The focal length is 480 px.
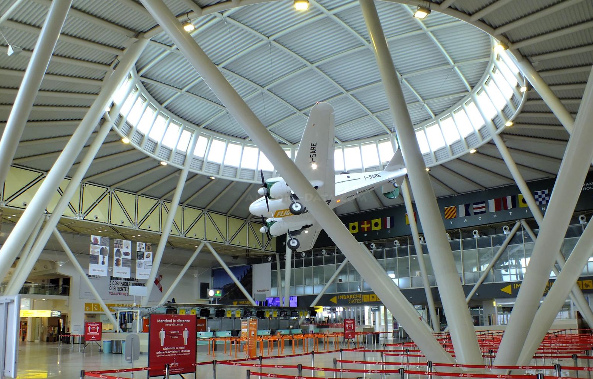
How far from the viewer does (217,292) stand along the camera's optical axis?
42.9 metres

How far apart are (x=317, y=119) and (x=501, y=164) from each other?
22.0 m

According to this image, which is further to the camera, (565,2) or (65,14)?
(565,2)

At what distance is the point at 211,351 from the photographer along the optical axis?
2835 cm

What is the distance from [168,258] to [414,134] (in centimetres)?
4298

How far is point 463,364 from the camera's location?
34.0 feet

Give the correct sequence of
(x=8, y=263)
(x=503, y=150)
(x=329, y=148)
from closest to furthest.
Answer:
(x=8, y=263) → (x=329, y=148) → (x=503, y=150)

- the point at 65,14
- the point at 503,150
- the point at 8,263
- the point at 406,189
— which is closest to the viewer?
the point at 65,14

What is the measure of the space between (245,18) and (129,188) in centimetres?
2009

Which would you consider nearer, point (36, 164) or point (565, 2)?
point (565, 2)

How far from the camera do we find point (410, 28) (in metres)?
24.7

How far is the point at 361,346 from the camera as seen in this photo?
3260 cm

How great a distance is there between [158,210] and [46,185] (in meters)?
26.4

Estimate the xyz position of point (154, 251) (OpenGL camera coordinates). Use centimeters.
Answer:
(-1378, -606, -4674)

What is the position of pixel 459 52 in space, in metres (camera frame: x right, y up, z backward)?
(9.02, 7.56, -26.41)

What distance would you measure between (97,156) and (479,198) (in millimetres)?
29852

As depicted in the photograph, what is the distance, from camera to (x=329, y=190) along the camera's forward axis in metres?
20.8

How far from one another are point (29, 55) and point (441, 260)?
52.7 feet

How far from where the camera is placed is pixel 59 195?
33.8 meters

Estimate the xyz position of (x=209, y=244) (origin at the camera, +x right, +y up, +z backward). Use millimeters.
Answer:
(-8150, -5157, -44895)

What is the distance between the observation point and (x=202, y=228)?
147ft

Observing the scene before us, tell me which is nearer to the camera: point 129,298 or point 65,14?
point 65,14

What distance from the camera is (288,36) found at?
25.5 meters
